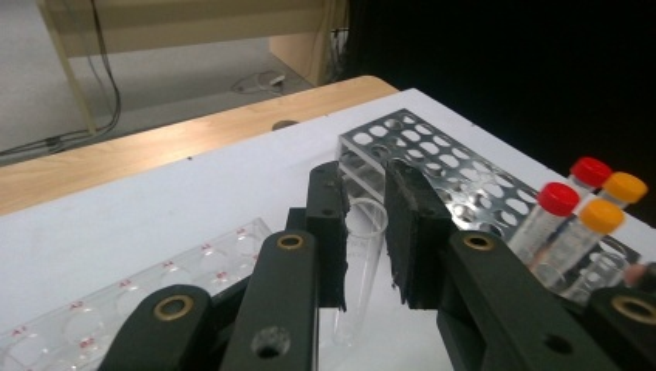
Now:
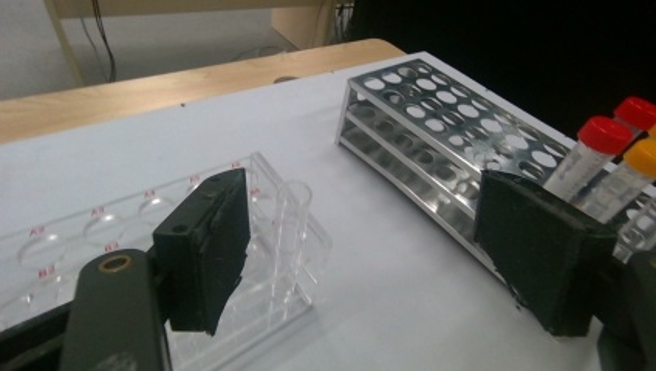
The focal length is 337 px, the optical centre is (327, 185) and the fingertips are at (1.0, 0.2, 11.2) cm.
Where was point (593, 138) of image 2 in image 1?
[546, 202]
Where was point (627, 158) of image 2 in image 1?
[579, 216]
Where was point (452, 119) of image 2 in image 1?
[433, 171]
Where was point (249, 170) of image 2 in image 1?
[253, 235]
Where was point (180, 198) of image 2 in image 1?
[194, 267]
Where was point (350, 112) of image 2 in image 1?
[342, 162]
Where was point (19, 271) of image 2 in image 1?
[64, 342]
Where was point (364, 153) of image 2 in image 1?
[353, 198]
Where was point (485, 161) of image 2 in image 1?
[462, 212]
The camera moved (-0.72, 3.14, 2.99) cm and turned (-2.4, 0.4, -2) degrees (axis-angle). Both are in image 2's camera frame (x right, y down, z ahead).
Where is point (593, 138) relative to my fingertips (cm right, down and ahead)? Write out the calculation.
Match in image 1: (546, 202)
Lens distortion: small
Corrected for the turn = (546, 202) rotated by (2.4, -0.4, 2) degrees = (542, 195)
Parallax in y = 195 - 138 = 57 px
Pixels from centre = 195 - 185 = 10 px
Depth = (focal length × move down - pixels from centre × move ahead) / parallax = (337 × 3.14 - 10 × 2.99) / 57 = (1058.18 - 29.9) / 57 = 1028.28 / 57 = 18.0 cm
Right of the camera = (x - centre x) × depth / focal length = (593 - 327) × 18.0 / 337 = 14.2 cm
Down from the camera = (y - centre y) × depth / focal length = (138 - 185) × 18.0 / 337 = -2.5 cm
Offset = (right, down, depth) - fingertips = (14.2, -2.5, 18.0) - (1.0, 0.2, 11.2) = (13.2, -2.7, 6.8) cm
Between the fingers? no
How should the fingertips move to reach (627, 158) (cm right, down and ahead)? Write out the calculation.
Match in image 1: (579, 216)
Lens distortion: small
Corrected for the turn = (579, 216) rotated by (2.4, -0.4, 2) degrees = (574, 210)
Parallax in x = 574 - 627 = -53 px
Pixels from centre = 574 - 327 = 247 px
Depth = (focal length × move right - pixels from centre × move ahead) / parallax = (337 × (-0.72) - 247 × 2.99) / (-53) = (-242.64 - 738.53) / (-53) = -981.17 / (-53) = 18.5 cm
Right of the camera = (x - centre x) × depth / focal length = (627 - 327) × 18.5 / 337 = 16.5 cm
Down from the camera = (y - centre y) × depth / focal length = (158 - 185) × 18.5 / 337 = -1.5 cm
Offset = (right, down, depth) - fingertips = (16.5, -1.5, 18.5) - (1.0, 0.2, 11.2) = (15.5, -1.7, 7.3) cm
Between the fingers? no
